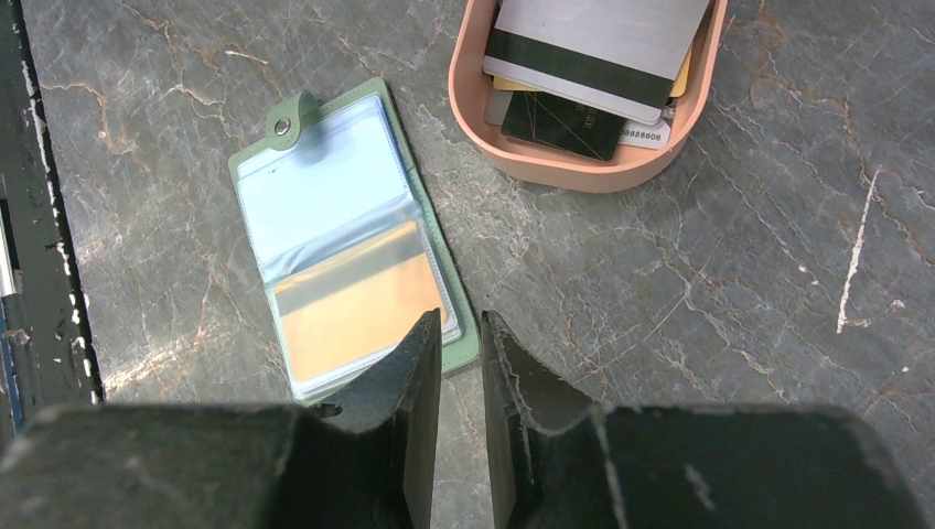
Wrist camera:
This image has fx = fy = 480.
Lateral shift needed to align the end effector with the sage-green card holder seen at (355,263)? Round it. The left-right offset of the sage-green card holder seen at (355,263) with respect to the end effector is 5 cm left.
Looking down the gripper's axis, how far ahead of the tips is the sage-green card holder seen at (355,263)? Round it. The remaining forward travel before the fingers are even with the sage-green card holder seen at (355,263) is 7 cm.
